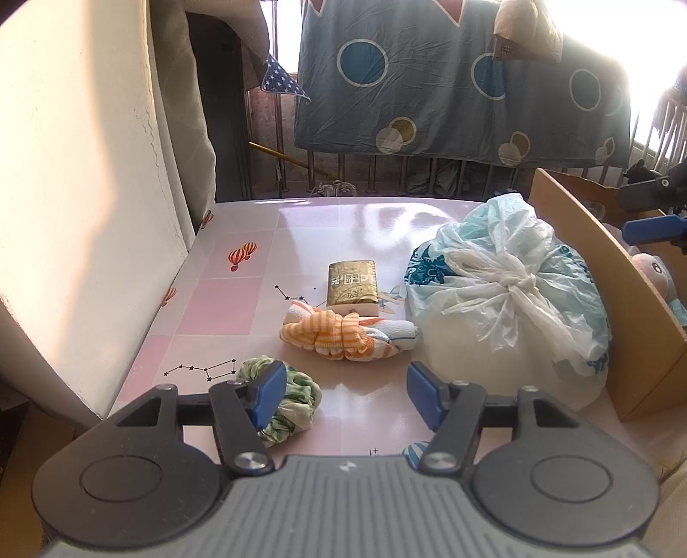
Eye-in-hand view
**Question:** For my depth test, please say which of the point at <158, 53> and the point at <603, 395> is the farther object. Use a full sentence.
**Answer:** For the point at <158, 53> versus the point at <603, 395>, the deeper object is the point at <158, 53>.

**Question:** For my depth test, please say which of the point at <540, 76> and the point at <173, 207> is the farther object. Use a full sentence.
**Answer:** For the point at <540, 76> versus the point at <173, 207>, the deeper object is the point at <540, 76>.

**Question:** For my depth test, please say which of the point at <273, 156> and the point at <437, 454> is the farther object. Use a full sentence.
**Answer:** For the point at <273, 156> versus the point at <437, 454>, the deeper object is the point at <273, 156>.

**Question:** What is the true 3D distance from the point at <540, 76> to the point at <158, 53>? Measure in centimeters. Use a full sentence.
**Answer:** The Euclidean distance from the point at <540, 76> to the point at <158, 53> measures 150.2 centimetres.

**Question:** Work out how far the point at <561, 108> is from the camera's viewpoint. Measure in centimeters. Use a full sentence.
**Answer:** Judging by eye, the point at <561, 108> is 108.7 centimetres from the camera.

